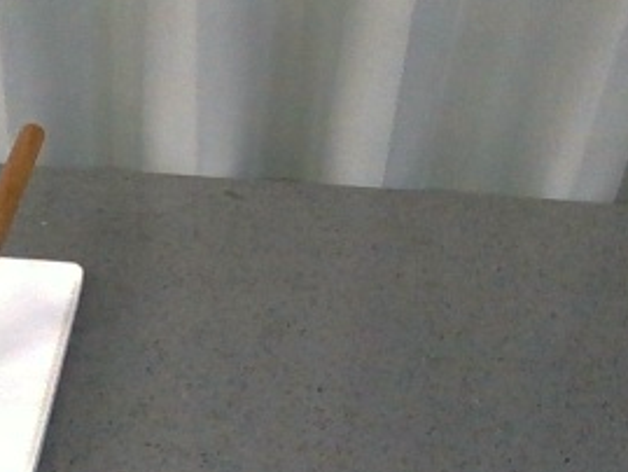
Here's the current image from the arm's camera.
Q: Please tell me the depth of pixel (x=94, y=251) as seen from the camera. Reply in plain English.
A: The depth of pixel (x=94, y=251) is 60.8 centimetres.
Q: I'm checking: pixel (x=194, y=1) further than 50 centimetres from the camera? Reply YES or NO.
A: YES
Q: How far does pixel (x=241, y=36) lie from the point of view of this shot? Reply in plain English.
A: Pixel (x=241, y=36) sits 65.0 centimetres from the camera.
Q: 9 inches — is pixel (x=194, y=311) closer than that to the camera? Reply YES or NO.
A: NO
